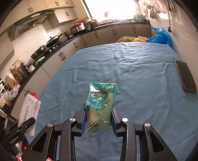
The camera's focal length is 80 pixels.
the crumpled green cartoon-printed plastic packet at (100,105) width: 39 mm
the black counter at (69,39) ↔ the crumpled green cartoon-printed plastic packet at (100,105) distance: 1590 mm
